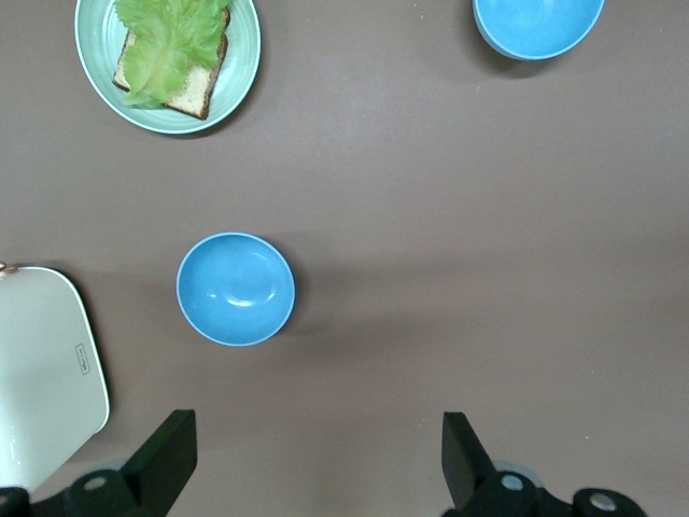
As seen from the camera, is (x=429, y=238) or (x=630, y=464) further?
(x=630, y=464)

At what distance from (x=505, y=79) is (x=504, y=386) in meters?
0.385

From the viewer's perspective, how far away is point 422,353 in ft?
1.788

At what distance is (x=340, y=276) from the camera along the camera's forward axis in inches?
20.64

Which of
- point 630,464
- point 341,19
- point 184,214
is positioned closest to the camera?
point 341,19

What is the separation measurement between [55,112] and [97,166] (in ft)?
0.244

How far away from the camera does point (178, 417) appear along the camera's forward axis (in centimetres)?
14.1

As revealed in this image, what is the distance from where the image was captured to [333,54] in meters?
0.474

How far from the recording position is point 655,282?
20.75 inches

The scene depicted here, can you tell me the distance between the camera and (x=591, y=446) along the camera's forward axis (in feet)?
1.882

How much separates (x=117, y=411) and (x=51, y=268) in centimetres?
20.8

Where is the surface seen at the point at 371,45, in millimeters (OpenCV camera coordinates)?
(27, -247, 472)

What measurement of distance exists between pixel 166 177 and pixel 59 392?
26.9 cm

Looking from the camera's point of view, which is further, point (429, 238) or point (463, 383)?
point (463, 383)

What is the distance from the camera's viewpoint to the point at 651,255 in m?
0.520

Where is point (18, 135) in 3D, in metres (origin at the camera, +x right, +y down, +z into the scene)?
(-0.389, -0.151, 0.489)

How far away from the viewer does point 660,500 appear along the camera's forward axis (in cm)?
59.1

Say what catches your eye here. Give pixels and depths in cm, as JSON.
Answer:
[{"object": "appliance", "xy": [48, 372], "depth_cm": 44.2}]
